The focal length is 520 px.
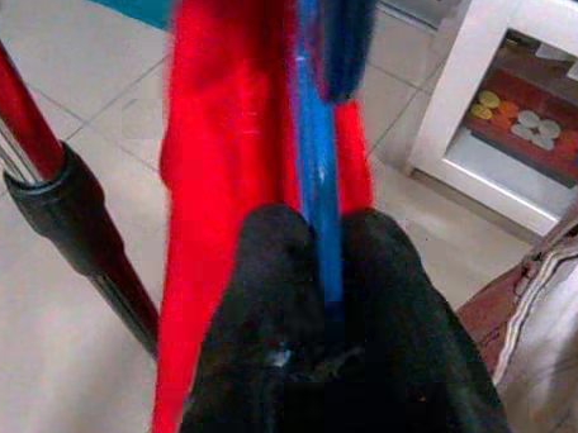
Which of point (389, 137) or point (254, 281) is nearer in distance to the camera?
point (254, 281)

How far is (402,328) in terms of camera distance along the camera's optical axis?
0.064 metres

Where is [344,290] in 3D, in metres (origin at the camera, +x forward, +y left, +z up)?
(0.070, -0.008, -0.010)

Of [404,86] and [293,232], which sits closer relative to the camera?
[293,232]

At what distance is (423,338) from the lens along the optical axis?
63 mm

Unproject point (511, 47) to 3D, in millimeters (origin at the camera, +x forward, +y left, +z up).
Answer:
(769, -342, 261)

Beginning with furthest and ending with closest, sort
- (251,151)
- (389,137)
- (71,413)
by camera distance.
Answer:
(389,137), (71,413), (251,151)

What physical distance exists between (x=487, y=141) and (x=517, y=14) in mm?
361

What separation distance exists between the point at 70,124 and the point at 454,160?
787 millimetres

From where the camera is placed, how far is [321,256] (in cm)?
7.1

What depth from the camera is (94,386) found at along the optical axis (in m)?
0.820

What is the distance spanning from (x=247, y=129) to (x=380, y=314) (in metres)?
0.102

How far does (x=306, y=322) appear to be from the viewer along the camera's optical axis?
64 mm

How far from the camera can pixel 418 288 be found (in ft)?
0.227

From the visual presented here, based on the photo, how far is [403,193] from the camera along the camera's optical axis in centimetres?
103.1

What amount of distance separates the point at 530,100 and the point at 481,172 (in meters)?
0.159

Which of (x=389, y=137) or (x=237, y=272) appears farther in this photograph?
(x=389, y=137)

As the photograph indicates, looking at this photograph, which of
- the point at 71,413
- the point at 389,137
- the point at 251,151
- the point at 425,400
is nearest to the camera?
the point at 425,400

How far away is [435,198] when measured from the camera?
40.39 inches

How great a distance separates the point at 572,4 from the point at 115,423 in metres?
0.878

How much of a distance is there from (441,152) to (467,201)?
139 mm

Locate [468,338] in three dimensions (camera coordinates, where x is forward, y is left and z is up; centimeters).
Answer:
(6.9, -2.4, -1.6)

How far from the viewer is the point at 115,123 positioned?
3.484ft
